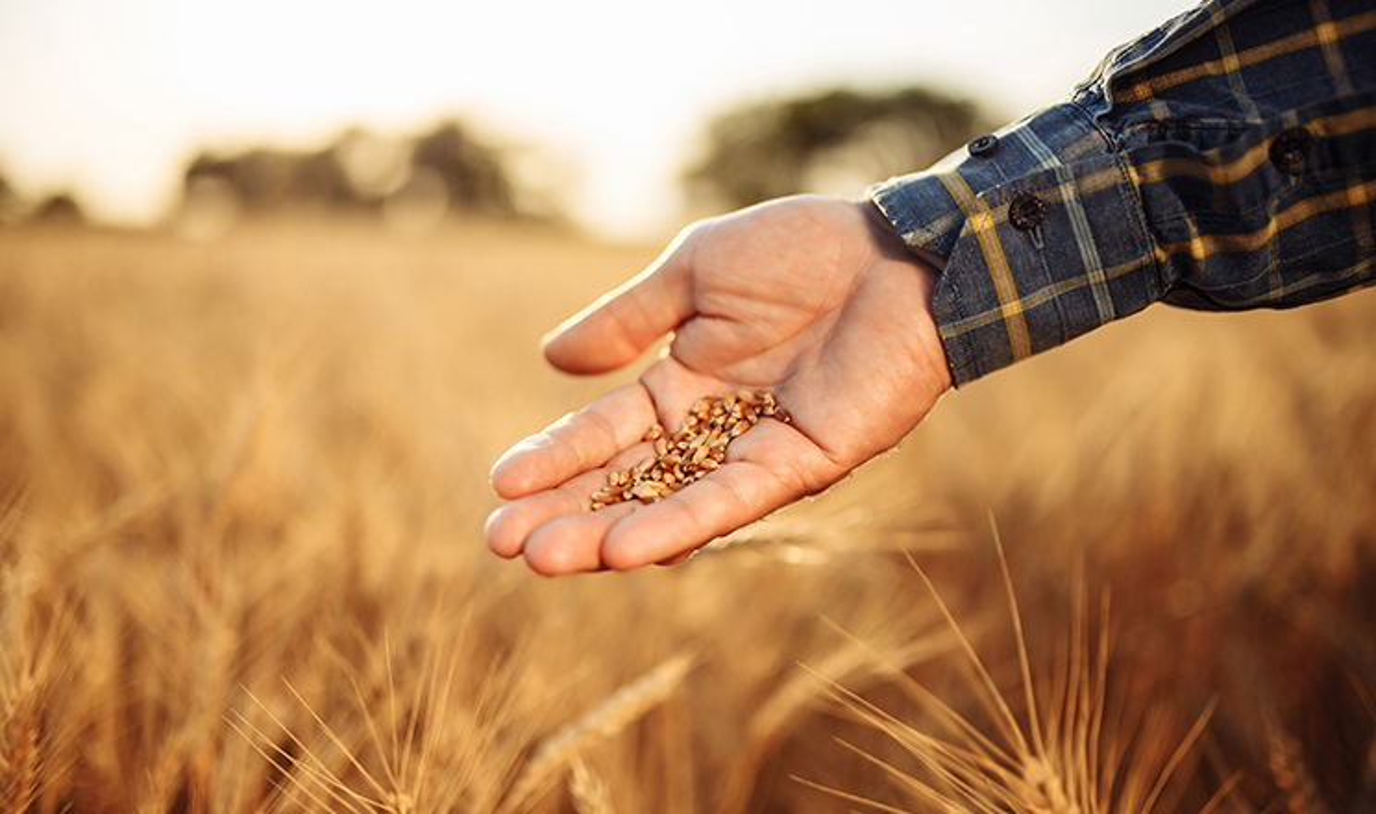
Query: i need the depth for the shirt cuff
Answer in a sentence.
Result: It's about 24.3 cm away.
Query: So how far away from us is the pile of grain in palm in this picture? Answer in a sentence.
Result: I'd say 26.2 cm.
Query: From the shirt cuff seen at <1027, 237>, how far is the pile of grain in palm seen at <690, 446>? Answer in a sentence.
Result: They're about 11.6 cm apart.
Query: Between point <1326, 676> and point <1275, 67>, what's closest to the camera? Answer in a sentence.
Result: It looks like point <1275, 67> is nearer.
Query: Estimate how far point <1127, 211> lies from point <677, 535> in the physical scene. Answer in a sentence.
Result: That's roughly 15.7 cm.
Query: What's the distance from my viewpoint to point <1127, 211>? Answer in a sentence.
Result: That's 23.9 cm.
Query: Is point <677, 535> more than 50 cm from where the picture was taken? Return a boolean.
Result: false
